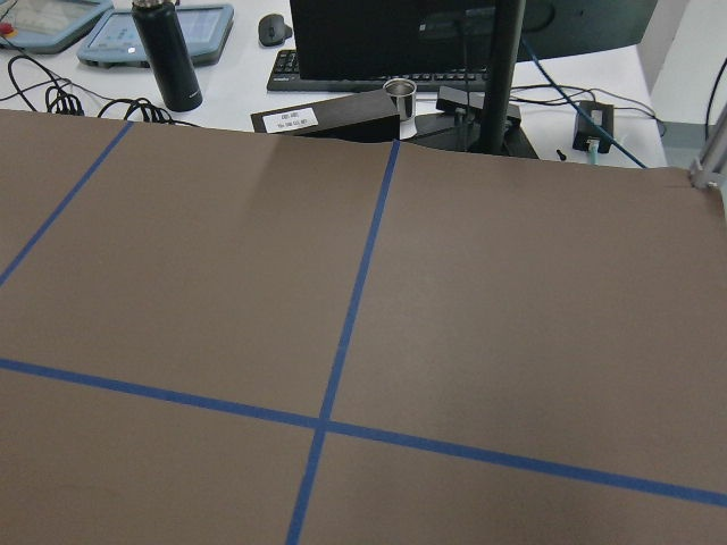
Prompt: Do you think the spot at pixel (322,300) or the spot at pixel (633,446) is closer to the camera?
a) the spot at pixel (633,446)
b) the spot at pixel (322,300)
Response: a)

Prompt: How far away from the viewer does the spot at pixel (533,175) sit?
a) 95 in
b) 26 in
c) 180 in
d) 50 in
Response: b)

Prompt: The spot at pixel (633,446) to the spot at pixel (368,277), how far?
a) 18 in
b) 12 in
Response: b)

